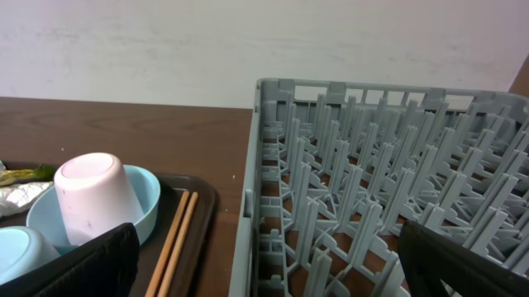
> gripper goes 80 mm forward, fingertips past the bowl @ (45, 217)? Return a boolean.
false
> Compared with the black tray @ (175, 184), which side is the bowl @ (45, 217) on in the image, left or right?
left
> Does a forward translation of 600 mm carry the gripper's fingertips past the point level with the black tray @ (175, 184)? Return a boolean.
true
